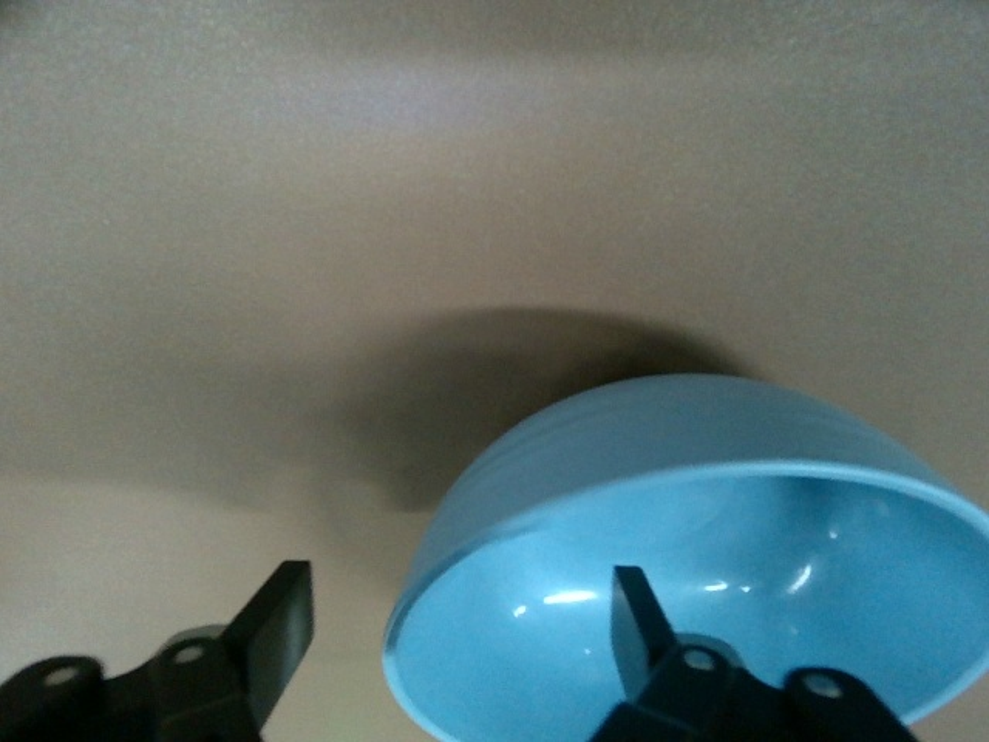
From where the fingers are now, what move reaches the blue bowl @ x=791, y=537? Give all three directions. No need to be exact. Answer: Right 9 cm, up 2 cm, forward 0 cm.
